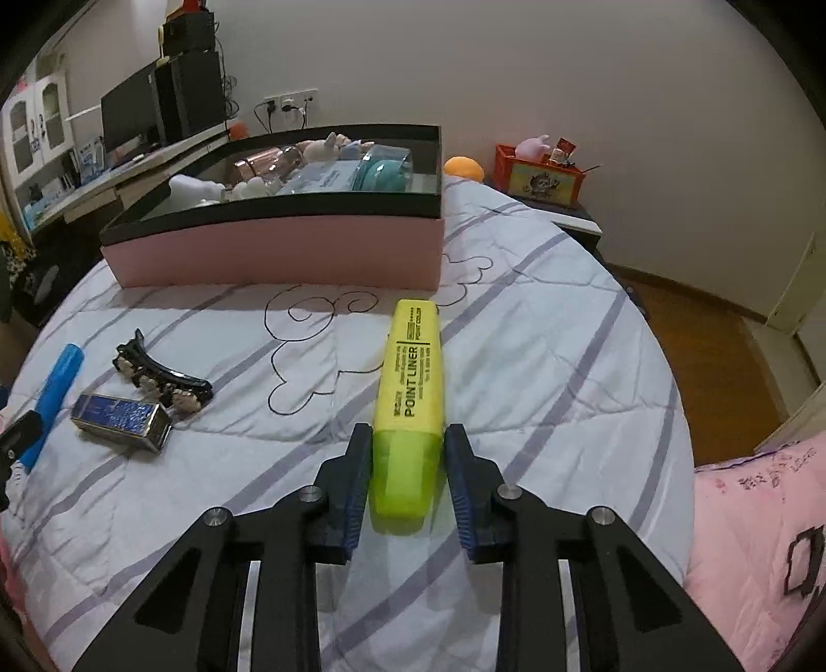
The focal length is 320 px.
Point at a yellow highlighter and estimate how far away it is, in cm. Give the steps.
Position in the image: (408, 423)
Opposite edges: (376, 407), (444, 412)
Apparent size = sqrt((444 - 376)^2 + (412 - 407)^2) = 68 px
Real size: about 2.5 cm
Depth = focal length * real size / apparent size = 320 * 2.5 / 68 = 11.8 cm
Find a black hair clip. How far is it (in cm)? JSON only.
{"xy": [179, 391], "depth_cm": 12.1}
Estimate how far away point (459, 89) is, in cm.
88.3
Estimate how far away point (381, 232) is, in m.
0.156
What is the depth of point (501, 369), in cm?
14.2
